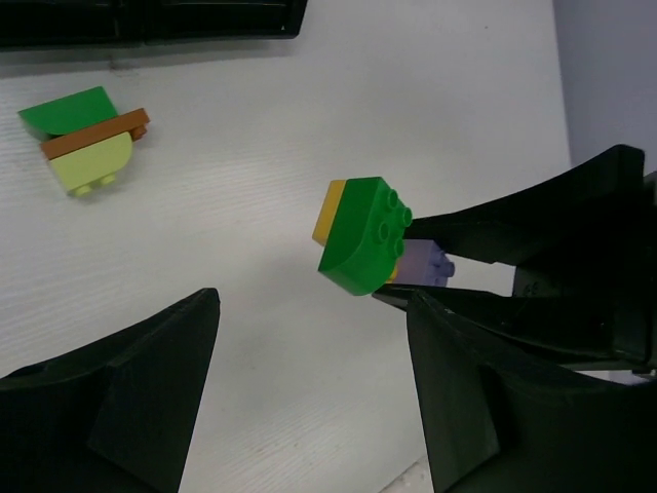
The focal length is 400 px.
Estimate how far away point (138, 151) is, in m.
0.280
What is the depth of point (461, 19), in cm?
46.8
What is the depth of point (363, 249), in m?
0.170
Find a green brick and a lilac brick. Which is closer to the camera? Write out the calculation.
Green brick: at (363, 249), depth ≈ 17.0 cm
Lilac brick: at (425, 266), depth ≈ 21.6 cm
Comparison: 17.0 < 21.6
Closer to the camera: green brick
